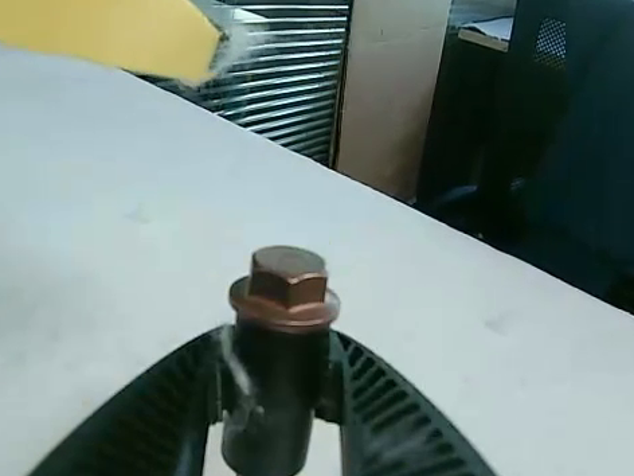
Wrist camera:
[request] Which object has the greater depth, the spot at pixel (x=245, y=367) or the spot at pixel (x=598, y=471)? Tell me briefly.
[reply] The spot at pixel (x=598, y=471) is the more distant one.
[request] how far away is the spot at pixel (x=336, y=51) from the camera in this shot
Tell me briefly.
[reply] That's 123.2 cm.
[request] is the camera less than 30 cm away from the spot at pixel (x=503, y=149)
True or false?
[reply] false
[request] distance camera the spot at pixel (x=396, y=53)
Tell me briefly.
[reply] Maybe 139.3 cm.
